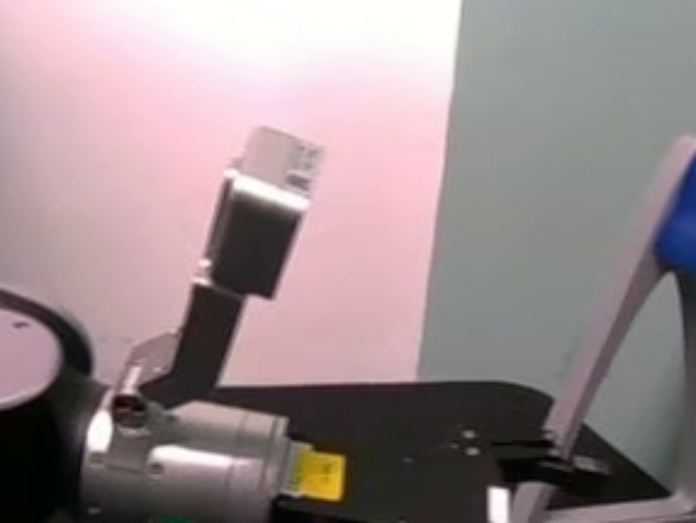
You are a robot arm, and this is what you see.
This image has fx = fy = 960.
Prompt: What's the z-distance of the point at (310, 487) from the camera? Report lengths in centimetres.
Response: Approximately 38.8 cm.

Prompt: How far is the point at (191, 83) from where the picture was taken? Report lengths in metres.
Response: It's roughly 1.054 m from the lens.

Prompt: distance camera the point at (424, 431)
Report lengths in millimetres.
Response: The point at (424, 431) sits about 765 mm away.

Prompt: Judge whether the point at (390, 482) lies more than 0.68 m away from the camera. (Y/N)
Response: N

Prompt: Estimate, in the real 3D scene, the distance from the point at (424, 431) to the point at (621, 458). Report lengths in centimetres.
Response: Looks like 16.5 cm.

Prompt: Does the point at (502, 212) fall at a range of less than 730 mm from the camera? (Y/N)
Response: N

